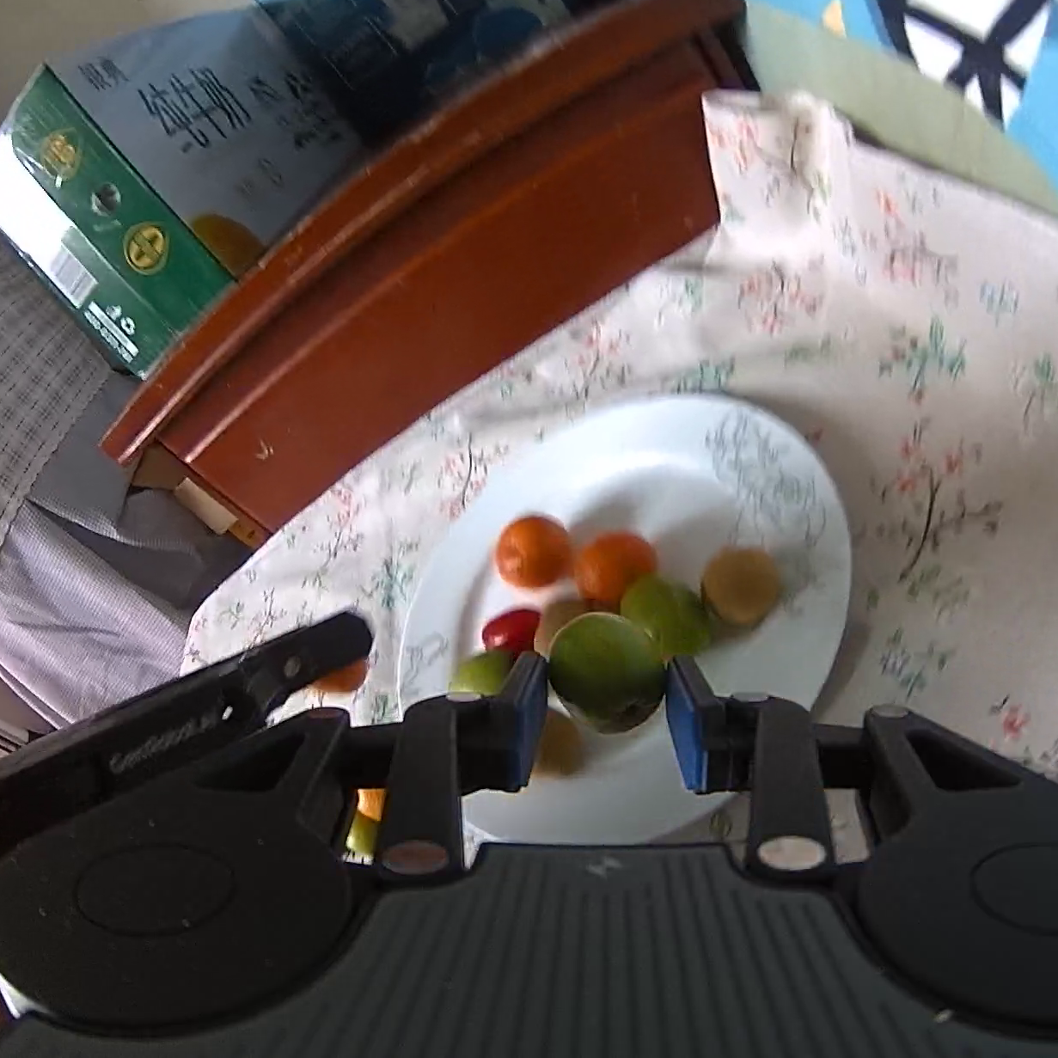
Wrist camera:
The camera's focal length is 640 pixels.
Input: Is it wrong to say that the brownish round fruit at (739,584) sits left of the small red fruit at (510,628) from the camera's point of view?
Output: yes
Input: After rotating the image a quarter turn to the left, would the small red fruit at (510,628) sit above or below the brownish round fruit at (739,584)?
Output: below
